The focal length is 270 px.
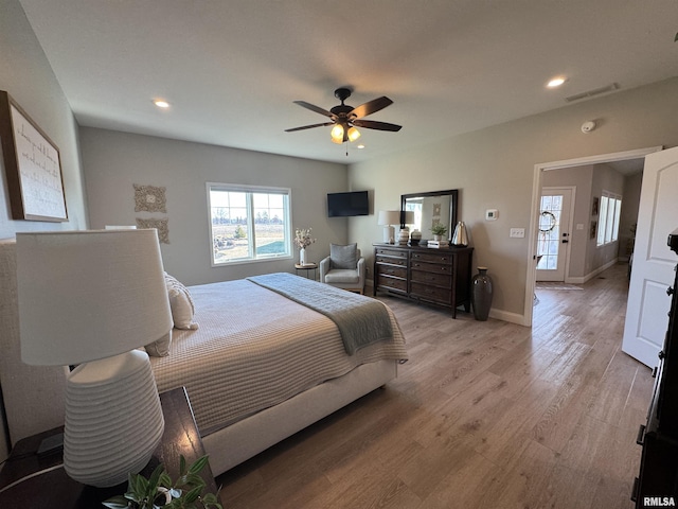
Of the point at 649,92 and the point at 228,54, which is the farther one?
the point at 649,92

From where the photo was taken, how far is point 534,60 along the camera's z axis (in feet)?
6.72

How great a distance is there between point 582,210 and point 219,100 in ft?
22.0

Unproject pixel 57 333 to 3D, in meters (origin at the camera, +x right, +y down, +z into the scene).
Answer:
(-0.60, 0.17, 0.58)

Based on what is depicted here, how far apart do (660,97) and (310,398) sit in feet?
12.6

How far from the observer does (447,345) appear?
2955 mm

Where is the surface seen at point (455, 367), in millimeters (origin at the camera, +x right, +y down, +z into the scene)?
(1078, 1048, 2518)

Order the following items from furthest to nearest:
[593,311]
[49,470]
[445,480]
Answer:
[593,311] > [445,480] > [49,470]

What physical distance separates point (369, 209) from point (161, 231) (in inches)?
139

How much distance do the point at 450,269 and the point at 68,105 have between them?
4.60m

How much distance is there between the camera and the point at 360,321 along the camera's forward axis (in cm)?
199

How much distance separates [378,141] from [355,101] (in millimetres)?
1438

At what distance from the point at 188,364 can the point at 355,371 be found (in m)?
1.09

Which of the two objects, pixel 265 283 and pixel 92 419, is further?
pixel 265 283

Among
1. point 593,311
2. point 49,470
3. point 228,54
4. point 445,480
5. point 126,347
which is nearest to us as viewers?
point 126,347

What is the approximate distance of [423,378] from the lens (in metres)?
2.37

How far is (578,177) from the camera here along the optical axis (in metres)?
5.39

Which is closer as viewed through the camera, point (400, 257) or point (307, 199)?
point (400, 257)

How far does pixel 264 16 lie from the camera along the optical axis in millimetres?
1605

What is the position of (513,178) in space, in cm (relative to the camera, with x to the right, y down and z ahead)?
(219, -95, 341)

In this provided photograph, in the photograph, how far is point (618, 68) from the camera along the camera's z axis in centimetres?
216

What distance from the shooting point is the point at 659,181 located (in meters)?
2.33

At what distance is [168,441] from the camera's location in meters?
0.89
